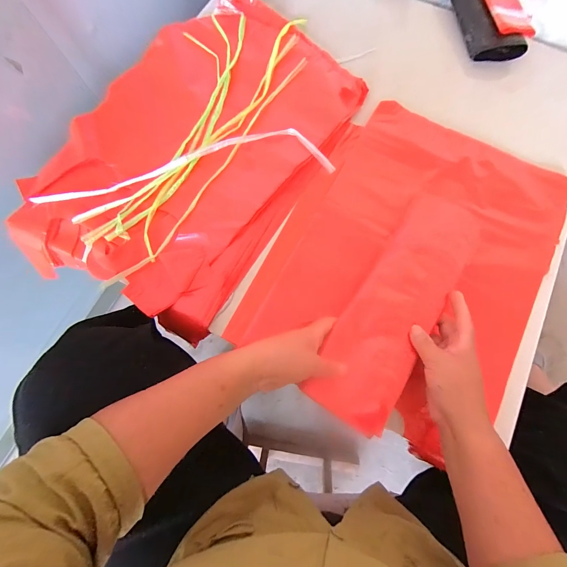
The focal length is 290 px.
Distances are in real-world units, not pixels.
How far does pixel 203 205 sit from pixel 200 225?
0.031m

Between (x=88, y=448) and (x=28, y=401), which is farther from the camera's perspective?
(x=28, y=401)

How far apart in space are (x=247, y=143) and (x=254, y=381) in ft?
1.199

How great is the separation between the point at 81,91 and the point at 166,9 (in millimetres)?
286

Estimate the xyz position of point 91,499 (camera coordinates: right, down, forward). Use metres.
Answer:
(-0.157, 0.176, 0.248)

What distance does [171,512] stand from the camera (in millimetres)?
376

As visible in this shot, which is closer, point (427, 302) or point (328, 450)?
point (427, 302)

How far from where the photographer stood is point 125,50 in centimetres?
57.0

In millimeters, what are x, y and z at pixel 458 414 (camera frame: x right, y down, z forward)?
(195, 144, 326)

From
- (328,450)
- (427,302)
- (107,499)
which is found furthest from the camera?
(328,450)

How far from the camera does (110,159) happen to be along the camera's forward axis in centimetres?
47.1

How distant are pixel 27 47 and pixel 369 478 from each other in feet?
3.453

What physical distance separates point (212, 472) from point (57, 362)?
9.86 inches

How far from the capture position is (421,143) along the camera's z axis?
45.9 centimetres

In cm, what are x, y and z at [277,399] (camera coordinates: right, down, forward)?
(-1.5, 31.5, 81.3)

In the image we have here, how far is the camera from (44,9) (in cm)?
41.8

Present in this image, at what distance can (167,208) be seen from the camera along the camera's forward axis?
1.482 feet

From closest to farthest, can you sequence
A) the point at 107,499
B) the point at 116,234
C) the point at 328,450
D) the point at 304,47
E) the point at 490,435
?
the point at 107,499 → the point at 490,435 → the point at 116,234 → the point at 304,47 → the point at 328,450

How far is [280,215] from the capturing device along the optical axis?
1.519 feet

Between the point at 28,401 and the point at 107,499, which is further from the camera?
the point at 28,401

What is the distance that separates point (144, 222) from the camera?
442 mm

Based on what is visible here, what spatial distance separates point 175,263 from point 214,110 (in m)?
0.262

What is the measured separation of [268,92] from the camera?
487mm
